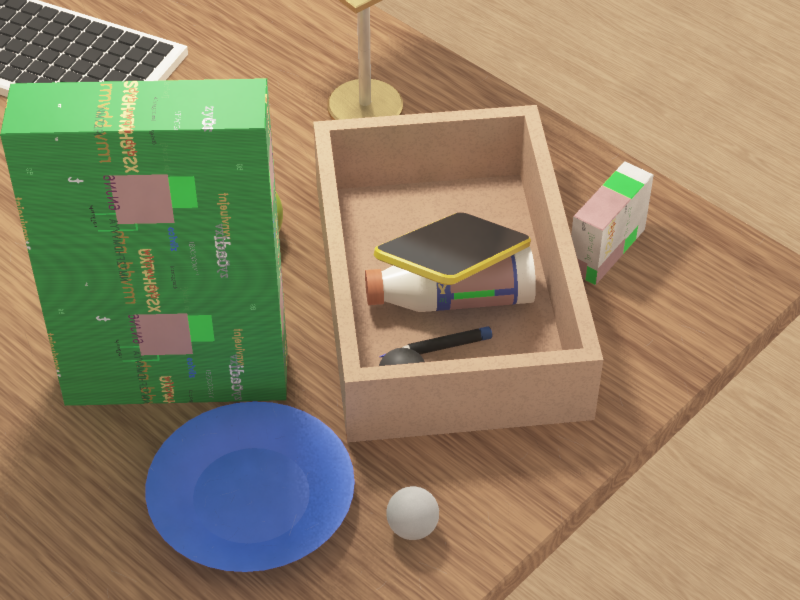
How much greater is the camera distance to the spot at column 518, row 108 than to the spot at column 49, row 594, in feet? 0.8
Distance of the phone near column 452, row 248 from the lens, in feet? 4.3
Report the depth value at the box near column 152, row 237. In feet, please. 3.9
